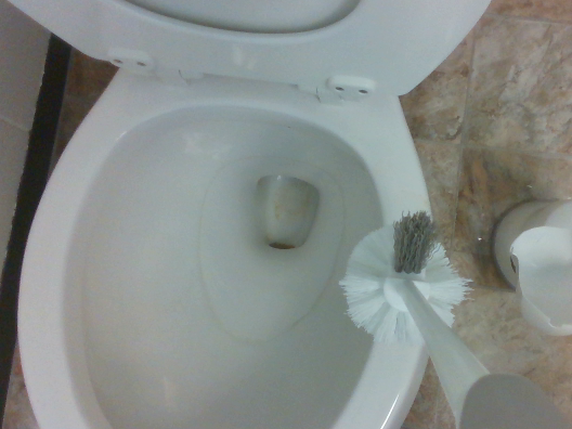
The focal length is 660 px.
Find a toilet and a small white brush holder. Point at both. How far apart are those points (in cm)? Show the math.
Toilet: at (191, 347), depth: about 69.0 cm
Small white brush holder: at (549, 244), depth: about 80.9 cm
Gap in the image plane: about 42.4 cm
Depth gap = 80.9 - 69.0 = 11.9 cm
Straight-line distance = sqrt(gap in the image plane^2 + depth gap^2) = sqrt(42.4^2 + 11.9^2) = 44.0 cm
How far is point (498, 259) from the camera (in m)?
0.911
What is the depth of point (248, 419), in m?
0.639
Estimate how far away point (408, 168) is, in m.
0.565
